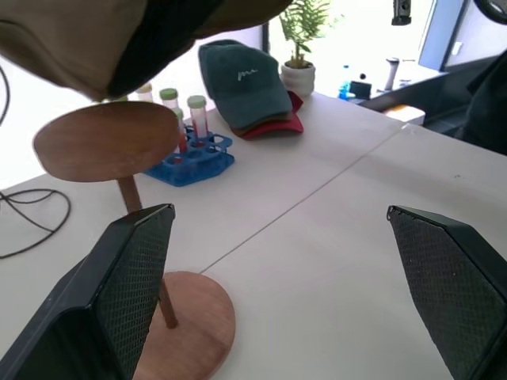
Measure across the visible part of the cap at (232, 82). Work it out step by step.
Real span ≈ 17.2 cm
Edges: (208, 91), (277, 68)
Apparent span = √((277 - 208)² + (91 - 68)²) = 73 px
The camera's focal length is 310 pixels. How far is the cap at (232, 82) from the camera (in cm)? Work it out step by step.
Depth = focal length × real span / apparent span = 310 × 17.2 / 73 = 73.0 cm
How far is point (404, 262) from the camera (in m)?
0.09
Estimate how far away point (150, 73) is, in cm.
15.5
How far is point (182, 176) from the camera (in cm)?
56.4
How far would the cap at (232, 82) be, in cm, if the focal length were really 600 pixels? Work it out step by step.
Depth = focal length × real span / apparent span = 600 × 17.2 / 73 = 141.4 cm
